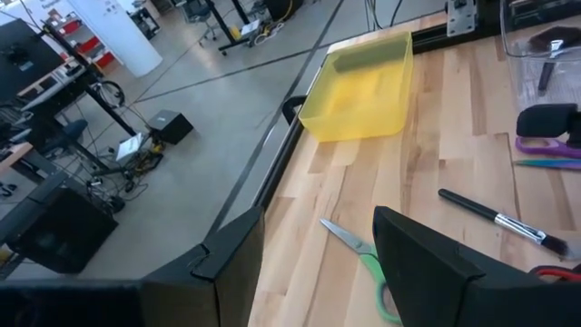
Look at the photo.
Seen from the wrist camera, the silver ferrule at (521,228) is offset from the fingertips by 23 cm right.
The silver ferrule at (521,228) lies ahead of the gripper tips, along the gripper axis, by 17 cm.
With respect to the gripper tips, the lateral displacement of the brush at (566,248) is 26 cm right.
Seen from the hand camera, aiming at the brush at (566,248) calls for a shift down.
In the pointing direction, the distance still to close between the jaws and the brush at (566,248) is 15 cm.
